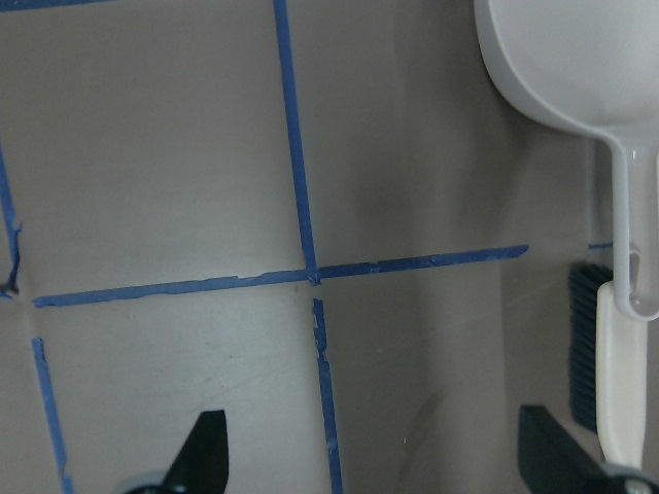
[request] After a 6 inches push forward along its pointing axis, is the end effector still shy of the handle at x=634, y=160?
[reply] Yes
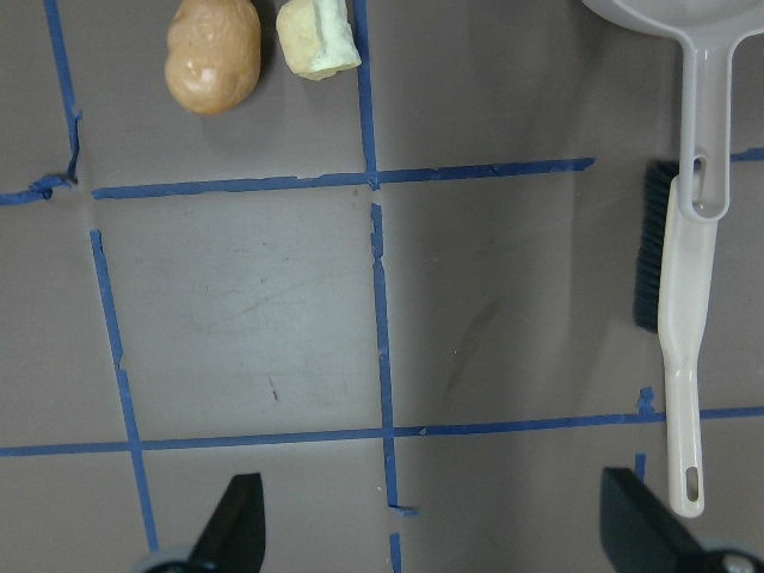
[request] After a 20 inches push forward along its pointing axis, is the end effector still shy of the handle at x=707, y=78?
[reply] No
